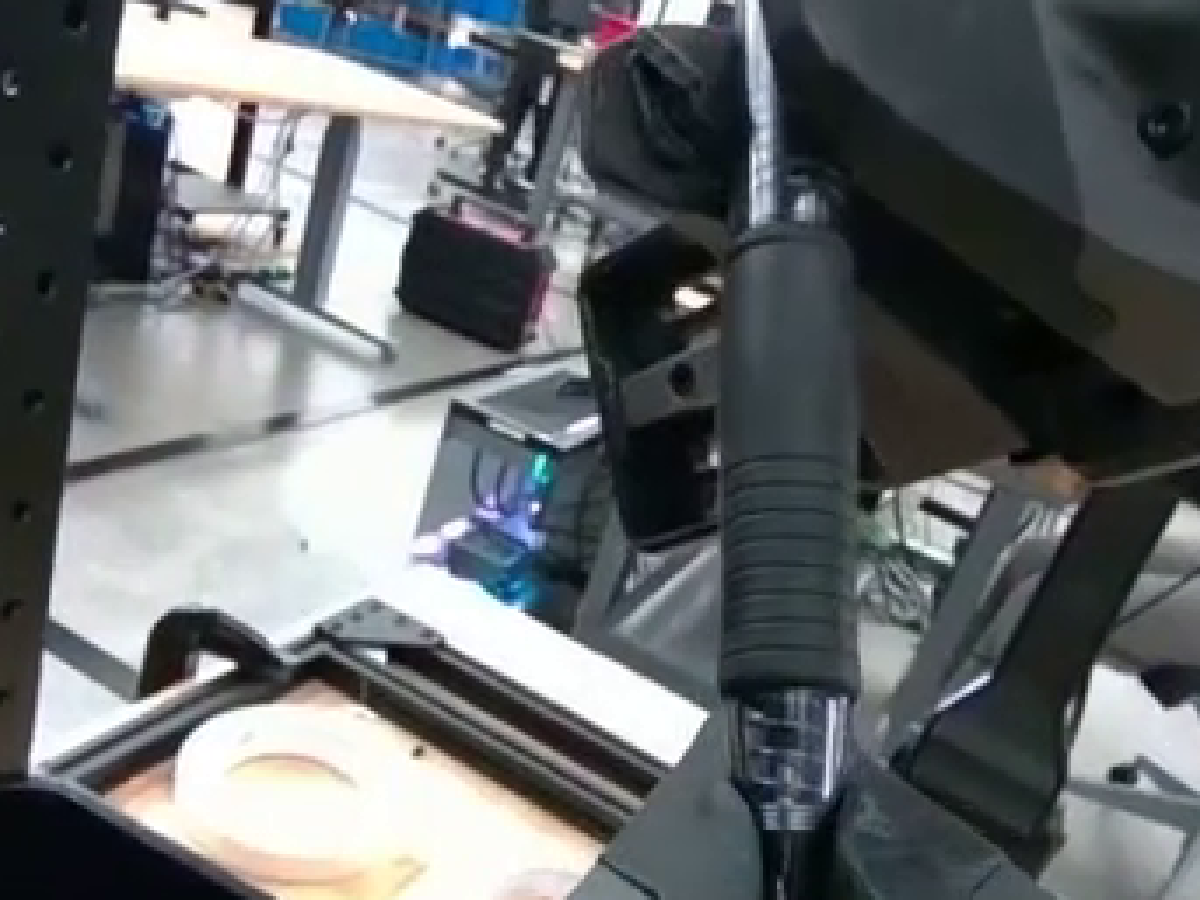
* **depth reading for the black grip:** 0.10 m
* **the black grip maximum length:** 0.04 m
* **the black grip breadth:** 0.01 m
